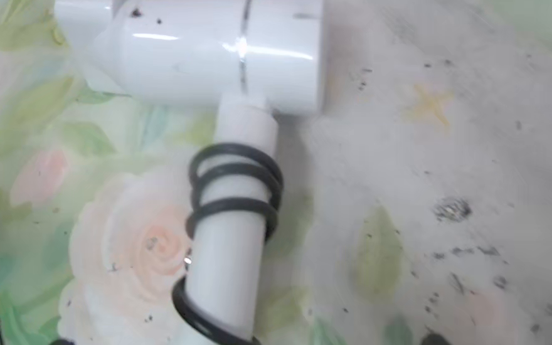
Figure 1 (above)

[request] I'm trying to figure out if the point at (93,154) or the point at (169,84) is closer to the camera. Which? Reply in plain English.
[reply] Between the point at (93,154) and the point at (169,84), the lens is nearest to the point at (169,84).
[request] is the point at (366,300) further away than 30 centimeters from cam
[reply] No
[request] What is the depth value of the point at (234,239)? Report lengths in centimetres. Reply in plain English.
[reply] From the lens, the point at (234,239) is about 18.7 centimeters away.
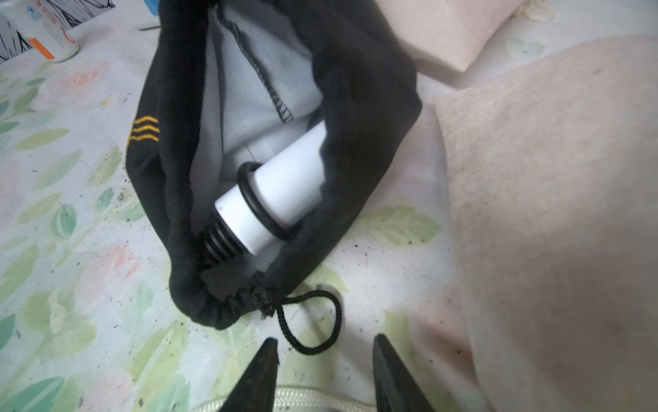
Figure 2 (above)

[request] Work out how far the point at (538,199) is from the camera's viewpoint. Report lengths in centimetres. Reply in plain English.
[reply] In camera coordinates, the point at (538,199) has a depth of 8.4 centimeters.
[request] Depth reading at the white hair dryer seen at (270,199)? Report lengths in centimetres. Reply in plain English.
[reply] Relative to the camera, the white hair dryer seen at (270,199) sits at a depth of 10.8 centimeters.
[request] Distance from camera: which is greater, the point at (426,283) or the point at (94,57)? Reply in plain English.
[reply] For the point at (426,283) versus the point at (94,57), the deeper object is the point at (94,57).
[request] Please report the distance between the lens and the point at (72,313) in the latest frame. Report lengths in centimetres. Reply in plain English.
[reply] From where the picture was taken, the point at (72,313) in the latest frame is about 14.4 centimeters away.
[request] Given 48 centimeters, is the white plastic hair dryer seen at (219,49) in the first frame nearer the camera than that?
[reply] Yes
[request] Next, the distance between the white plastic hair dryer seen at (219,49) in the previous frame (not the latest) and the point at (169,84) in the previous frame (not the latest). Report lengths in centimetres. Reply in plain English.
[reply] Taking depth into account, the white plastic hair dryer seen at (219,49) in the previous frame (not the latest) and the point at (169,84) in the previous frame (not the latest) are 3.6 centimeters apart.
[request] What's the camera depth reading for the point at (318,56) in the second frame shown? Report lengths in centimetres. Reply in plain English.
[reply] The z-distance from the camera to the point at (318,56) in the second frame shown is 8.5 centimeters.
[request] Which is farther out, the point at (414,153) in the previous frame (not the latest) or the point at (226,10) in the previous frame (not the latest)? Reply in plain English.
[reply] Of the point at (414,153) in the previous frame (not the latest) and the point at (226,10) in the previous frame (not the latest), the more remote from the camera is the point at (414,153) in the previous frame (not the latest).
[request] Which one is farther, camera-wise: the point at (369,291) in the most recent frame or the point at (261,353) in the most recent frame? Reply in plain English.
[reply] In terms of distance to the camera, between the point at (369,291) in the most recent frame and the point at (261,353) in the most recent frame the larger belongs to the point at (369,291) in the most recent frame.
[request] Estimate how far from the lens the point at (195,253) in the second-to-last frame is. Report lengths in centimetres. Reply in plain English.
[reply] The point at (195,253) in the second-to-last frame lies at roughly 18.9 centimeters from the camera.
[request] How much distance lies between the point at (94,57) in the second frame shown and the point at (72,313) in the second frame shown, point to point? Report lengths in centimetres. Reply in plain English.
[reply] The direct distance between the point at (94,57) in the second frame shown and the point at (72,313) in the second frame shown works out to 33.6 centimeters.
